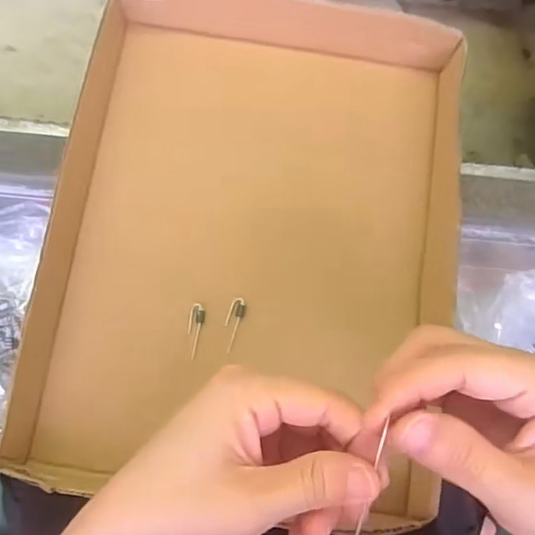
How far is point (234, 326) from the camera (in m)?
0.348
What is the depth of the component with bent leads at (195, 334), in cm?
34.9
